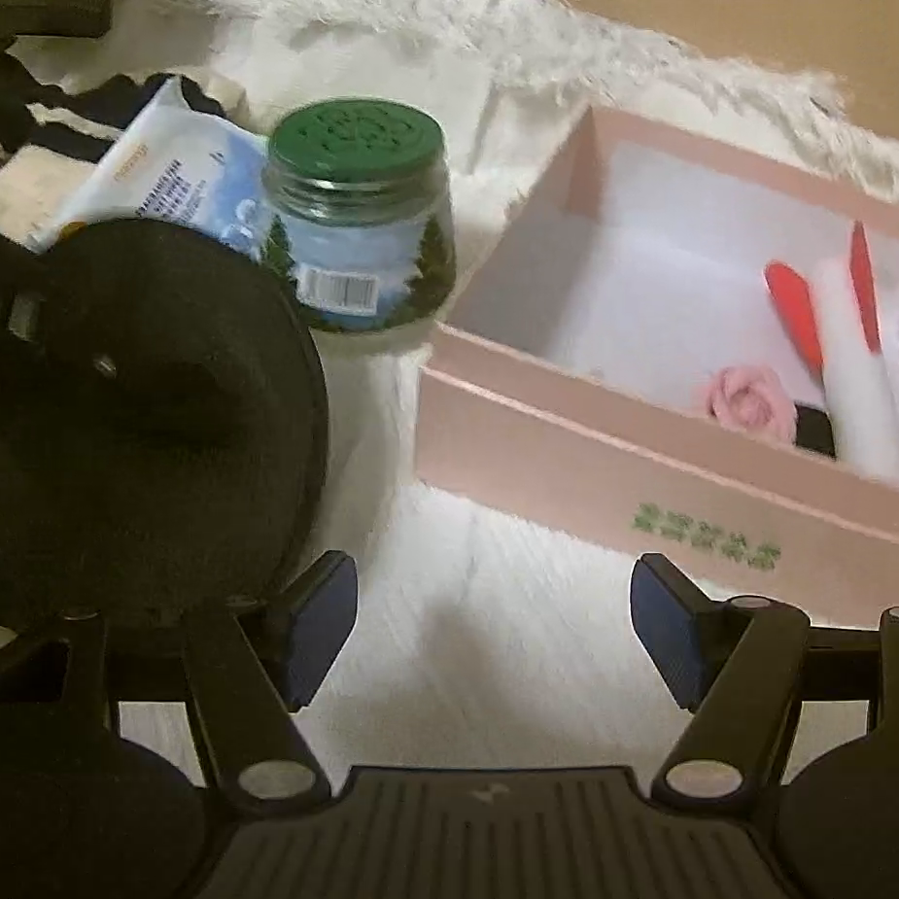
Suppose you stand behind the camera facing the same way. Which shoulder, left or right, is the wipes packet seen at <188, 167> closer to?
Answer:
Left
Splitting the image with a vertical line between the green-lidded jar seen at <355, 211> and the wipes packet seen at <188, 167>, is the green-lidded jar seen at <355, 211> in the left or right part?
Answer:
Right
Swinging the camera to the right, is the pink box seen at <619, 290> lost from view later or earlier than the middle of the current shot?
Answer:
Later
